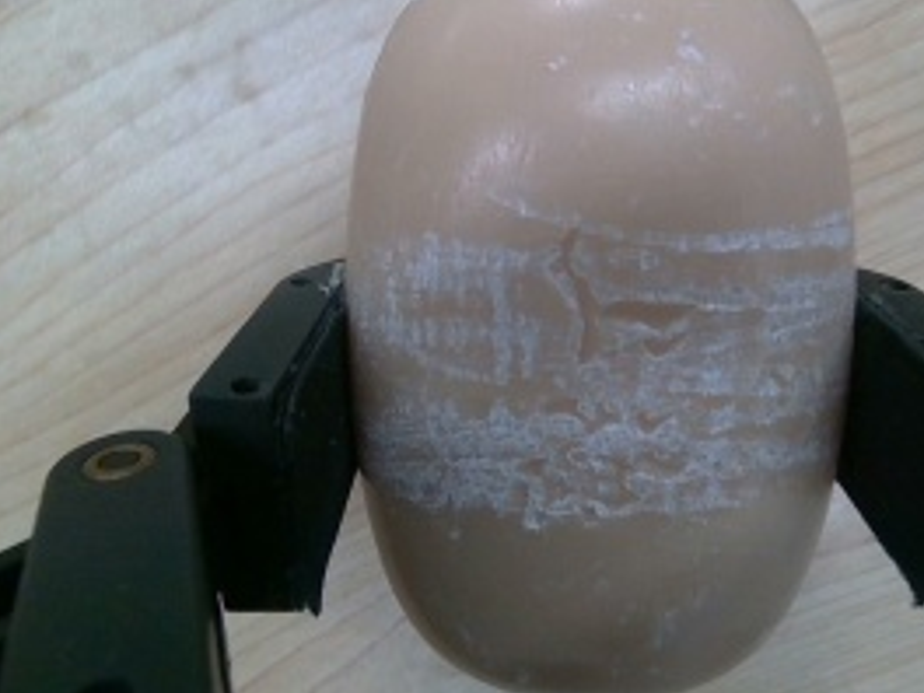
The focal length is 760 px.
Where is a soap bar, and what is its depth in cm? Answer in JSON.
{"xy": [600, 264], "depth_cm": 6.3}
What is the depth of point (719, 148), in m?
0.06
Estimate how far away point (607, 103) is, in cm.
6.1
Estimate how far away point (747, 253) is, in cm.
6.4
